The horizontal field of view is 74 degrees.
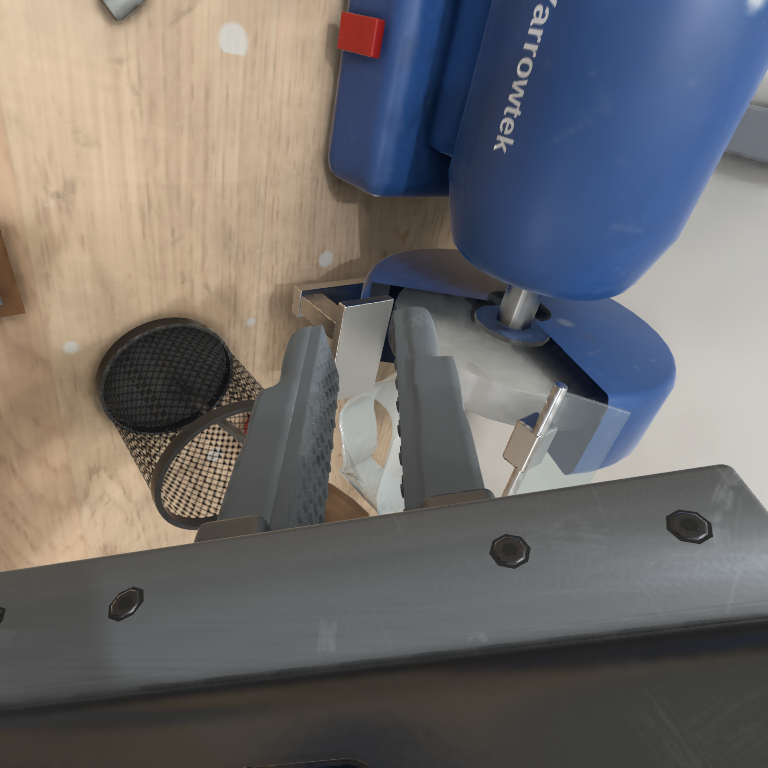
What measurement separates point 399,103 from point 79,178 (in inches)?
6.28

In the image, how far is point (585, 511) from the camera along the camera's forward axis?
2.49 inches

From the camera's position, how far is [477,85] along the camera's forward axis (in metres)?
0.234

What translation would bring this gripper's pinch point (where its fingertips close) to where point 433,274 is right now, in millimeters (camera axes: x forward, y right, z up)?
(166, 37, 58)

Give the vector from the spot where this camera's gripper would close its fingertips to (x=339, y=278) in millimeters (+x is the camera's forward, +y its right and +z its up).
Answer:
(217, -27, 66)

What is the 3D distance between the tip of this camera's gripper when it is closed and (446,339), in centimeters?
13.5

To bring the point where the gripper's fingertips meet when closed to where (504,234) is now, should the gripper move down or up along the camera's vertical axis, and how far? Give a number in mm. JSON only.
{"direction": "up", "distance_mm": 58}

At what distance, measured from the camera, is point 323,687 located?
0.173 feet

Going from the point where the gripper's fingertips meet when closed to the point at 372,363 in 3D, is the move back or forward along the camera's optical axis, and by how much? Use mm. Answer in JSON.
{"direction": "forward", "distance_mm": 131}

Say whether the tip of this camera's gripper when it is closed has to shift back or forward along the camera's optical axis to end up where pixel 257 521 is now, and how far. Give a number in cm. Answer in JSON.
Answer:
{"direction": "back", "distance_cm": 6.7}

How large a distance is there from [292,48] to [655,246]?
0.208 m

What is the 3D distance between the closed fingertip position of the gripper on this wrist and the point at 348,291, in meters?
0.179

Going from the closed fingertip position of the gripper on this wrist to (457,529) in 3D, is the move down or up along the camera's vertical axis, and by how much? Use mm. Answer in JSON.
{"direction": "down", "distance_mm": 31}

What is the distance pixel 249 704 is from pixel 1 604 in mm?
44

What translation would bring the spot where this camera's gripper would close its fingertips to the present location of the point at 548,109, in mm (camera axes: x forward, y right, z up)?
(50, 72, 99)

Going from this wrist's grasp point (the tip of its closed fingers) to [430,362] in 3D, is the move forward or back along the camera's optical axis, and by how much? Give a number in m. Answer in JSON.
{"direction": "back", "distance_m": 0.035}

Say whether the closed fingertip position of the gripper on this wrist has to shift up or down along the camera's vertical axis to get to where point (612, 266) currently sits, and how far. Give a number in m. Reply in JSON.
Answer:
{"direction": "up", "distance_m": 0.043}

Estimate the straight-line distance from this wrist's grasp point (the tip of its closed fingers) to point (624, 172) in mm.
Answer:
138

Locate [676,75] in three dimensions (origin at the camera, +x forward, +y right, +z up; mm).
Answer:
(187, 108, 114)

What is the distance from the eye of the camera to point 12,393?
0.269 m
